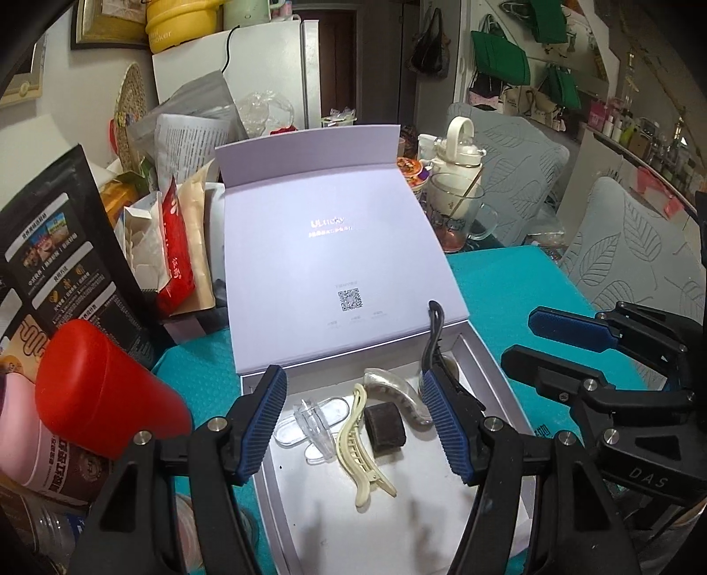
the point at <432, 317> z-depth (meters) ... 0.234
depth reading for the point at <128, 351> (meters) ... 0.209
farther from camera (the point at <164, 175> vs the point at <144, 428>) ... point at <164, 175>
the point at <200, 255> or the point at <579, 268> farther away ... point at <579, 268>
